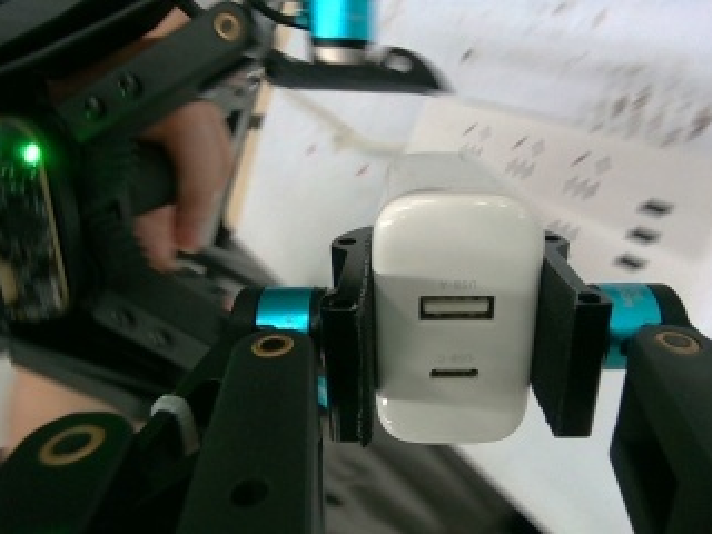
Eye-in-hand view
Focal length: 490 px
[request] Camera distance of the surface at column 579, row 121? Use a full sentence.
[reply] From the lens, the surface at column 579, row 121 is about 28.1 cm away.
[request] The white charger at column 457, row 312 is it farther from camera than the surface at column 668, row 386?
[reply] yes
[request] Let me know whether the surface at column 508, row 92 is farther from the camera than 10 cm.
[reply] yes
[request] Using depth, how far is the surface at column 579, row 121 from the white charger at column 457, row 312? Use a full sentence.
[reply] The estimated distance from the white charger at column 457, row 312 to the surface at column 579, row 121 is 24.2 cm.
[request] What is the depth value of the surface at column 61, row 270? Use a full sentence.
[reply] Seen from the camera, the surface at column 61, row 270 lies at a depth of 12.7 cm.
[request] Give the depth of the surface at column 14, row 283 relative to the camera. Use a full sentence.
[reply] Looking through the camera, the surface at column 14, row 283 is about 12.9 cm away.
